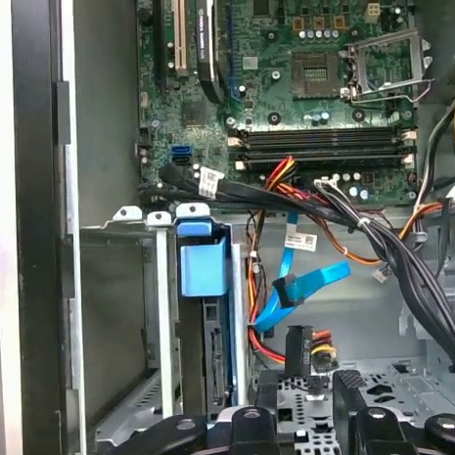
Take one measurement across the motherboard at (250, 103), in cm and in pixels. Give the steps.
True size ~ 24.4 cm
Endpoints: (140, 103), (416, 103)
Apparent size = 416 - 140 = 276 px
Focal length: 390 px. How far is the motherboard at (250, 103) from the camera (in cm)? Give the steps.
Depth = focal length * true size / apparent size = 390 * 24.4 / 276 = 34.5 cm
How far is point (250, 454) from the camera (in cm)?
8.9
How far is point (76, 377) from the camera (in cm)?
18.9
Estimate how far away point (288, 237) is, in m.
0.302
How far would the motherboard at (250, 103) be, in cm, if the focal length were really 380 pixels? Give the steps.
Depth = focal length * true size / apparent size = 380 * 24.4 / 276 = 33.6 cm
